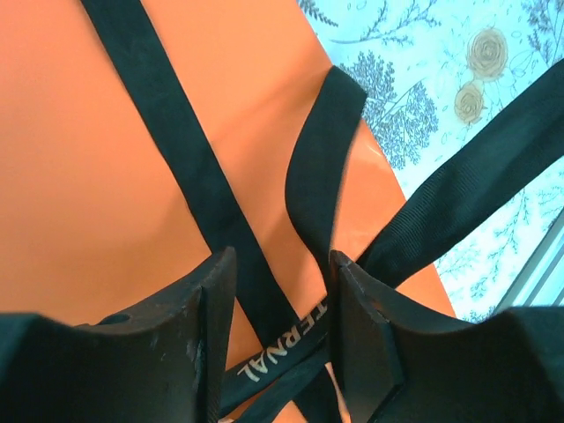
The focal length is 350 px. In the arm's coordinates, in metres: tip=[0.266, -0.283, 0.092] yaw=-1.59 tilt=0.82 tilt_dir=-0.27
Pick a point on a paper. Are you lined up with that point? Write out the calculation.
Paper: at (89, 132)
Spot straight below the gripper: (263, 241)
Error right in the picture: about -0.083 m
Error up in the picture: about 0.055 m
Picture right, in the arm's axes = (cos(yaw), sin(yaw)) = (cos(-1.59), sin(-1.59)) = (-0.019, -1.000)
Picture up, in the arm's axes = (-sin(yaw), cos(yaw)) = (1.000, -0.019)
Move = error right * picture right + error up * picture up = -0.083 * (-0.019, -1.000) + 0.055 * (1.000, -0.019) = (0.057, 0.082) m
Goal = tip + move = (0.266, -0.283) + (0.057, 0.082) = (0.323, -0.201) m
Distance to move = sqrt(0.057^2 + 0.082^2) = 0.100 m
Lined up (within 0.02 m)? 0.100 >= 0.02, so no
